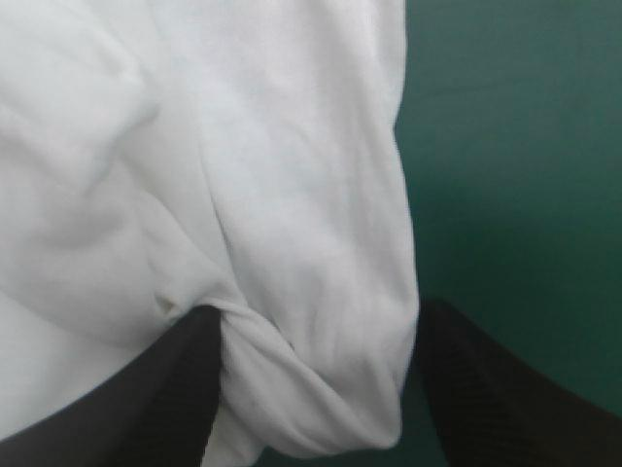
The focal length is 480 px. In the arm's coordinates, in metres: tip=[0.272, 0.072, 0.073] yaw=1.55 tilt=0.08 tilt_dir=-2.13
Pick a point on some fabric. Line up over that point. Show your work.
Fabric: pixel (199, 155)
Where the gripper would land: (315, 337)
Gap right in the image ~ -0.026 m
Gap up in the image ~ 0.046 m
Image right, in the arm's axes = (cos(yaw), sin(yaw)) = (cos(1.55), sin(1.55)) = (0.021, 1.000)
Image up, in the arm's axes = (-sin(yaw), cos(yaw)) = (-1.000, 0.021)
Move = gap right * image right + gap up * image up = -0.026 * (0.021, 1.000) + 0.046 * (-1.000, 0.021) = (-0.047, -0.025) m
New position = tip + move = (0.272, 0.072) + (-0.047, -0.025) = (0.225, 0.047) m
Distance to move = sqrt((-0.047)**2 + (-0.025)**2) = 0.053 m
Already lined up (within 0.02 m)? 0.053 >= 0.02, so no
